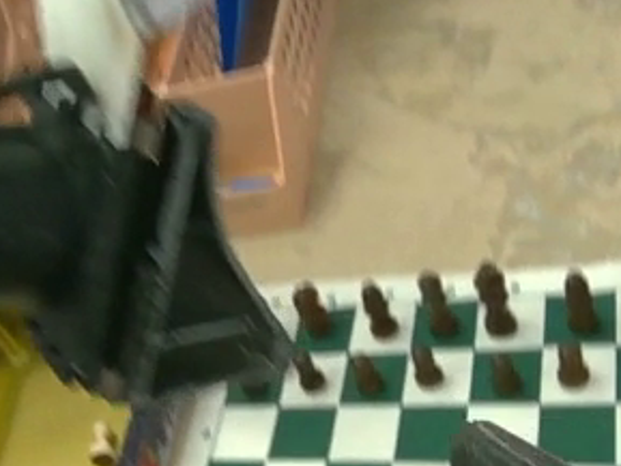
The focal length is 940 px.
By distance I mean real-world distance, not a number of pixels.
Going straight from point (276, 142) to point (200, 351) covers 32.6 cm.
Out of point (136, 207) and point (525, 353), closest to the camera is point (136, 207).
Between point (398, 323) and point (183, 329), the nearer to the camera turns out to be point (183, 329).
Between point (276, 142) and point (276, 458), the object deeper in the scene is point (276, 142).
The distance between the camera and point (200, 351) comes out to 32.2 cm.
The segment joining point (276, 458) and point (398, 323) has a length of 11.1 cm.
